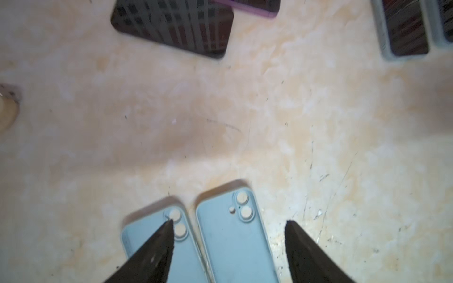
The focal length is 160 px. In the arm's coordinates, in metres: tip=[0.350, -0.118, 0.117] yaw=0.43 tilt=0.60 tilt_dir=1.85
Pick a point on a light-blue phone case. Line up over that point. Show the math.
Light-blue phone case: pixel (235, 238)
Spot straight below the gripper: (219, 195)
Offset right in the picture ≈ 0.020 m
Offset up in the picture ≈ -0.050 m
Picture right, in the arm's axes = (cos(yaw), sin(yaw)) = (cos(0.43), sin(0.43)) = (0.909, 0.417)
Picture up, in the arm's axes = (-sin(yaw), cos(yaw)) = (-0.417, 0.909)
Move = offset right * picture right + offset up * picture up = 0.020 * (0.909, 0.417) + (-0.050) * (-0.417, 0.909) = (0.039, -0.037) m
Goal = tip + move = (0.350, -0.118) + (0.039, -0.037) = (0.389, -0.155) m
Distance to move = sqrt(0.039^2 + (-0.037)^2) = 0.054 m
Lined up already (within 0.02 m)? 0.054 >= 0.02, so no
